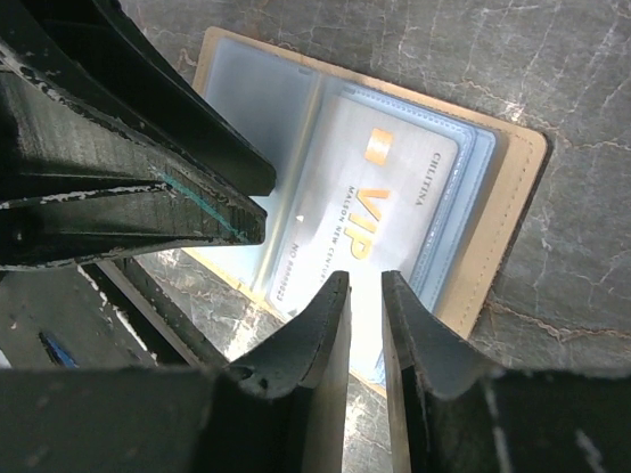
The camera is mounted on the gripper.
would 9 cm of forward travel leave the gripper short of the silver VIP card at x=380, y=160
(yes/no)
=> No
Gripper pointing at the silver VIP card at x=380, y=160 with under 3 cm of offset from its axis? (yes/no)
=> Yes
